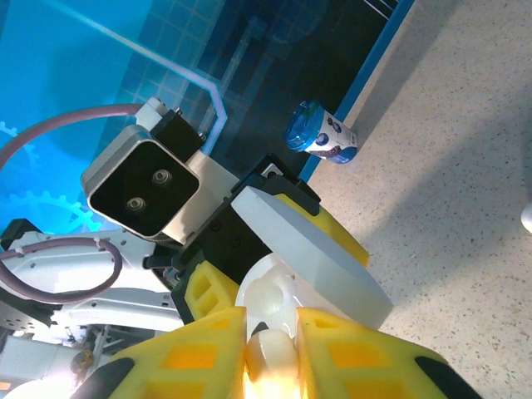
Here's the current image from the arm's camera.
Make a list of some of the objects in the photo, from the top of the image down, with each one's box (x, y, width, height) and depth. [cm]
blue and white jar: [284, 101, 73, 63], 52.6 cm
white round object: [235, 254, 116, 85], 11.7 cm
white round object: [244, 329, 57, 70], 8.5 cm

